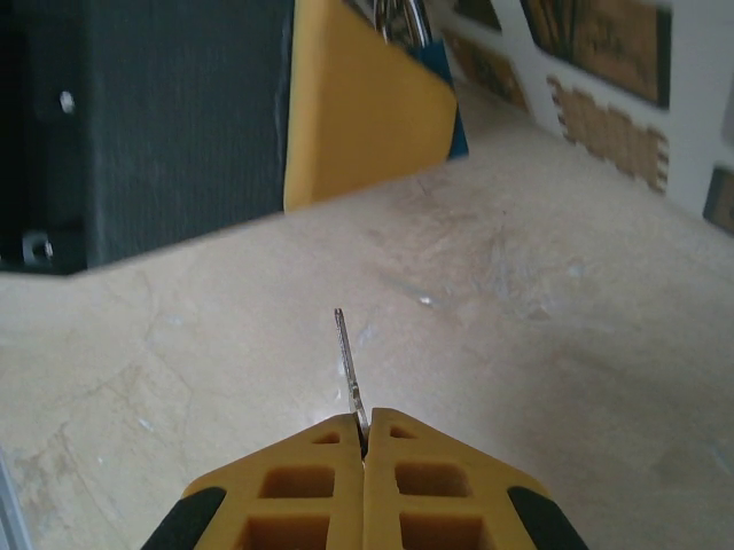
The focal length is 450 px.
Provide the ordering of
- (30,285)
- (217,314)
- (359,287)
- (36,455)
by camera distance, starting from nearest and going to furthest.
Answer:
(359,287)
(217,314)
(36,455)
(30,285)

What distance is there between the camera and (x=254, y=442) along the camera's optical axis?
0.527 ft

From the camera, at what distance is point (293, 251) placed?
17.0 centimetres

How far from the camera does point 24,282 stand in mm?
301

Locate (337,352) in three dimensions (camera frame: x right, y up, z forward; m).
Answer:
(-0.010, -0.026, 0.149)

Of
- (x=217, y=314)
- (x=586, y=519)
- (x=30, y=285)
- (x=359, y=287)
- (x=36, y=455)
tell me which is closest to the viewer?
(x=586, y=519)

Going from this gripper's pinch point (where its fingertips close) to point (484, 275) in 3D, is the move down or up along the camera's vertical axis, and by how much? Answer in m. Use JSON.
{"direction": "up", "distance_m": 0.035}

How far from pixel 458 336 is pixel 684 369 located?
0.175ft

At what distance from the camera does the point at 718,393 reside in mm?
94

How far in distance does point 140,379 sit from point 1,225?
164mm

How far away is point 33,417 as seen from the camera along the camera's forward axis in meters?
0.254

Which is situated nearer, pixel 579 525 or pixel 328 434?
pixel 328 434

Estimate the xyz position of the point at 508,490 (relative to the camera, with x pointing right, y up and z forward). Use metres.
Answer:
(0.020, -0.031, 0.063)

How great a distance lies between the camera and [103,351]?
8.99 inches

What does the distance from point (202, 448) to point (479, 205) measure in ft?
0.456

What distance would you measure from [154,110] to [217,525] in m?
0.055

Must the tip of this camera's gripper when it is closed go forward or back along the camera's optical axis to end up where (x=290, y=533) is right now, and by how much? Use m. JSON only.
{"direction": "back", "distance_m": 0.033}

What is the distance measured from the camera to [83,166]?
2.36 inches

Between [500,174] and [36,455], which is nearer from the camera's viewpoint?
[500,174]

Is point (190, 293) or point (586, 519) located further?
point (190, 293)

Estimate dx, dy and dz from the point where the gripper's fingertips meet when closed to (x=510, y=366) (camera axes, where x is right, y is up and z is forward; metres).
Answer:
(0.036, 0.011, 0.024)

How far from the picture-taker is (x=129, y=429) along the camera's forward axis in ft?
0.666

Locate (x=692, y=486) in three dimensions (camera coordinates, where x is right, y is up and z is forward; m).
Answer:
(0.068, -0.045, 0.093)

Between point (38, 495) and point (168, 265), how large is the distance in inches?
5.70

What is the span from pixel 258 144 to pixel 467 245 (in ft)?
0.264

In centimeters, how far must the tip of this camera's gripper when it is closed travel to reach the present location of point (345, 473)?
2.7

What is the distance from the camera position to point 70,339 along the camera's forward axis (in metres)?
0.250
